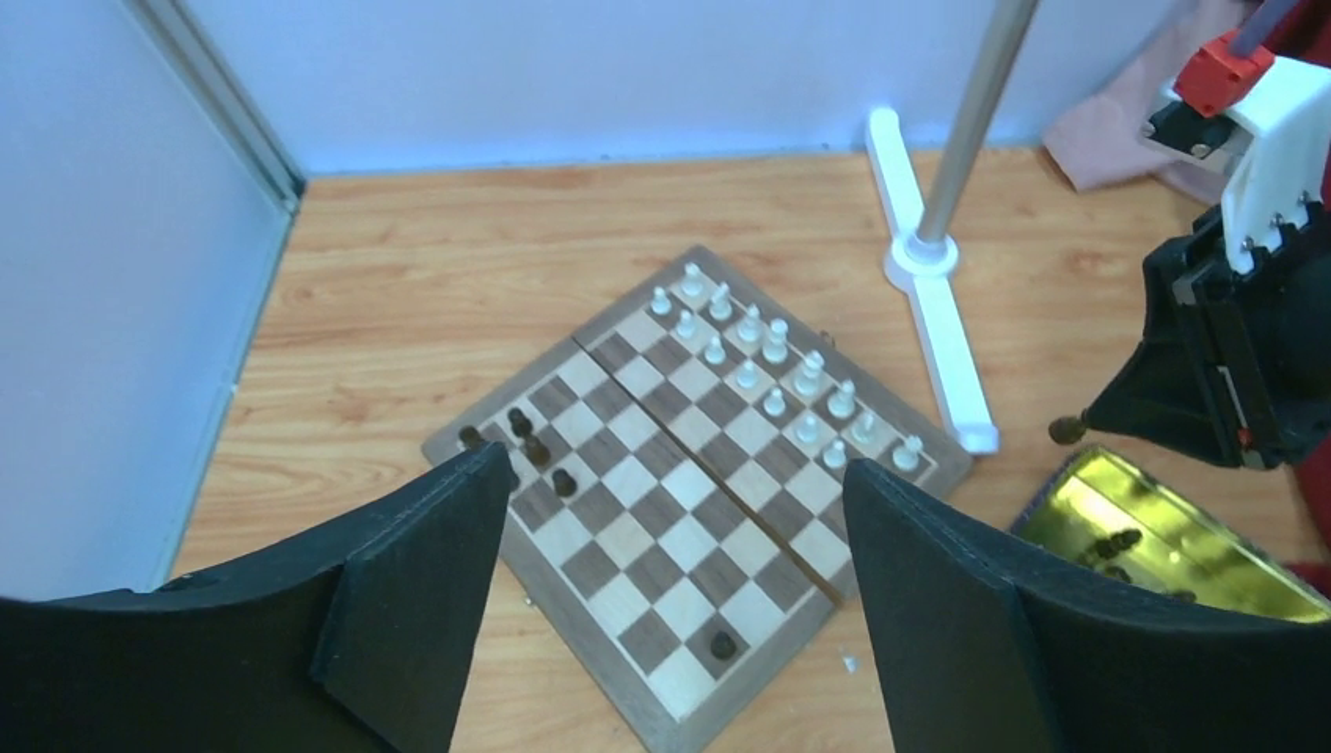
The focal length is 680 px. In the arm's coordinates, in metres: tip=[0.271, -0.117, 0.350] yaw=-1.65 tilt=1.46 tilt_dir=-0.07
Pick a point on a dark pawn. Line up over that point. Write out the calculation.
Dark pawn: pixel (565, 485)
Spot straight below the gripper: (694, 697)
Gap right in the image ≈ -0.090 m
Gap up in the image ≈ 0.131 m
Image right, in the arm's axes = (cos(yaw), sin(yaw)) = (cos(-1.65), sin(-1.65)) = (-0.079, -0.997)
Image up, in the arm's axes = (-sin(yaw), cos(yaw)) = (0.997, -0.079)
Move = gap right * image right + gap up * image up = -0.090 * (-0.079, -0.997) + 0.131 * (0.997, -0.079) = (0.138, 0.079) m
Target = tip + move = (0.271, -0.117) + (0.138, 0.079) = (0.409, -0.038) m
Distance to move = sqrt(0.138^2 + 0.079^2) = 0.159 m
Lined up before moving (within 0.02 m)? 0.159 >= 0.02, so no
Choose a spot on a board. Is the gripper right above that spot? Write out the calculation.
Board: pixel (681, 568)
Spot straight below the gripper: (694, 697)
Gap right in the image ≈ -0.009 m
Gap up in the image ≈ 0.079 m
Image right, in the arm's axes = (cos(yaw), sin(yaw)) = (cos(-1.65), sin(-1.65)) = (-0.079, -0.997)
Image up, in the arm's axes = (-sin(yaw), cos(yaw)) = (0.997, -0.079)
Move = gap right * image right + gap up * image up = -0.009 * (-0.079, -0.997) + 0.079 * (0.997, -0.079) = (0.079, 0.003) m
Target = tip + move = (0.271, -0.117) + (0.079, 0.003) = (0.350, -0.114) m
Distance to move = sqrt(0.079^2 + 0.003^2) = 0.079 m
Lined up (within 0.02 m)? 0.079 >= 0.02, so no
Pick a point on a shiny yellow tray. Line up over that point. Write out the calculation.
Shiny yellow tray: pixel (1107, 516)
Spot straight below the gripper: (694, 697)
Gap right in the image ≈ 0.285 m
Gap up in the image ≈ 0.119 m
Image right, in the arm's axes = (cos(yaw), sin(yaw)) = (cos(-1.65), sin(-1.65)) = (-0.079, -0.997)
Image up, in the arm's axes = (-sin(yaw), cos(yaw)) = (0.997, -0.079)
Move = gap right * image right + gap up * image up = 0.285 * (-0.079, -0.997) + 0.119 * (0.997, -0.079) = (0.096, -0.294) m
Target = tip + move = (0.271, -0.117) + (0.096, -0.294) = (0.367, -0.411) m
Distance to move = sqrt(0.096^2 + (-0.294)^2) = 0.309 m
Lined up before moving (within 0.02 m)? 0.309 >= 0.02, so no
